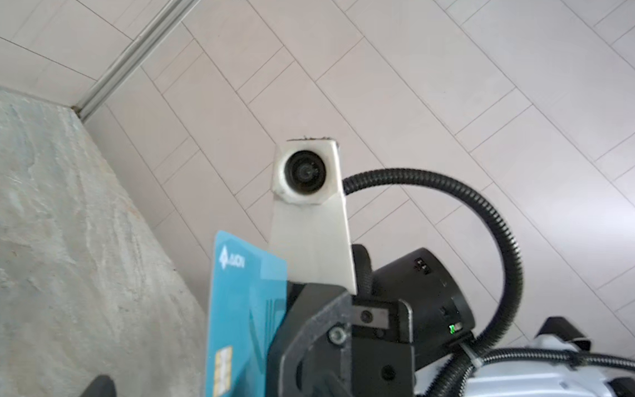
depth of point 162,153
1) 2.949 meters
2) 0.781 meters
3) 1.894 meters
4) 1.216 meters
2) 0.781 meters
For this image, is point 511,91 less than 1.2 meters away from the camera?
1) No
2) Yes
2) Yes
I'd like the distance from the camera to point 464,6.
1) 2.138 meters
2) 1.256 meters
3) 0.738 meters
3) 0.738 meters
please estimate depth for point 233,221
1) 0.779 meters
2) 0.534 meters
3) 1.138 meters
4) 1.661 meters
1) 0.779 meters
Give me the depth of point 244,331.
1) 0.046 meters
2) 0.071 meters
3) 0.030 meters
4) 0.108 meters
4) 0.108 meters
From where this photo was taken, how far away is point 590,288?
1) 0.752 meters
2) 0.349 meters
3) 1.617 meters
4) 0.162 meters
1) 0.752 meters
